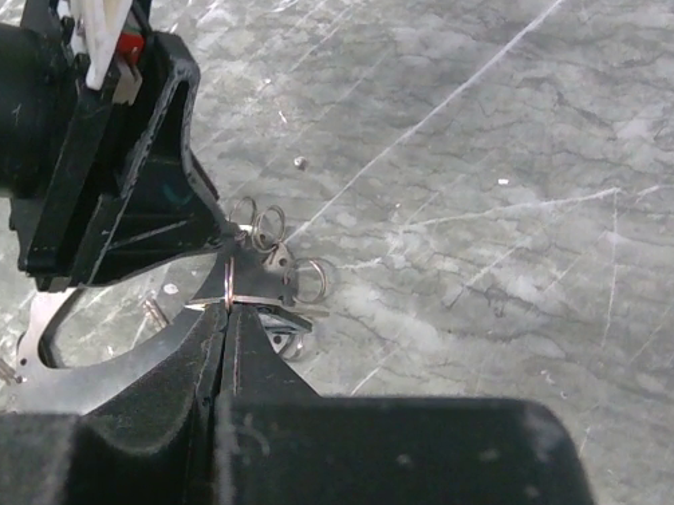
Measured from the camera, the farther of pixel [63, 272] and pixel [527, 283] is pixel [527, 283].
From pixel [527, 283] to pixel [119, 188] it is 178mm.
From where the picture was taken, pixel [511, 157] is about 282mm away.
